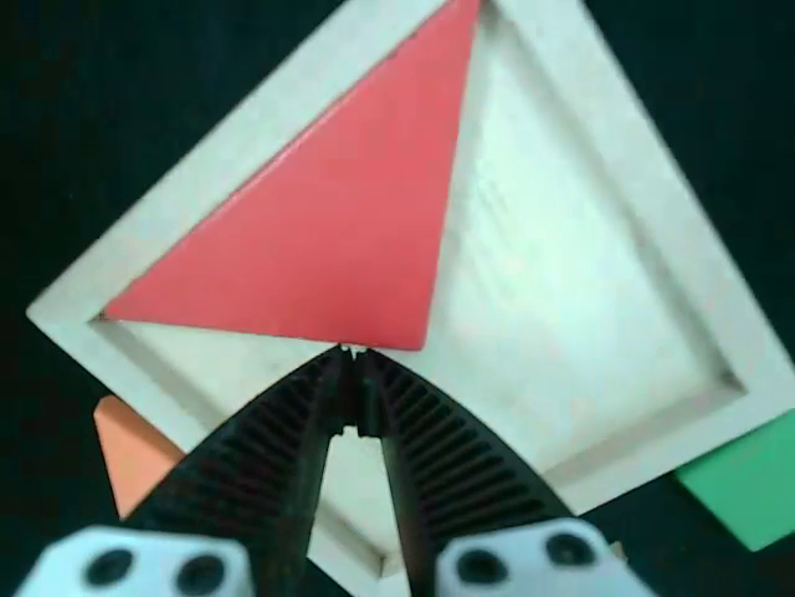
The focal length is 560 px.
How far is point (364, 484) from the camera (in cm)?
14.7
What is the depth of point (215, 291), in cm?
11.9
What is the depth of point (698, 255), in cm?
11.3
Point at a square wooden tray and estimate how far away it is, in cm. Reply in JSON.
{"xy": [621, 162], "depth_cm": 10.7}
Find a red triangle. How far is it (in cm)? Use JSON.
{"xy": [334, 212], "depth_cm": 11.2}
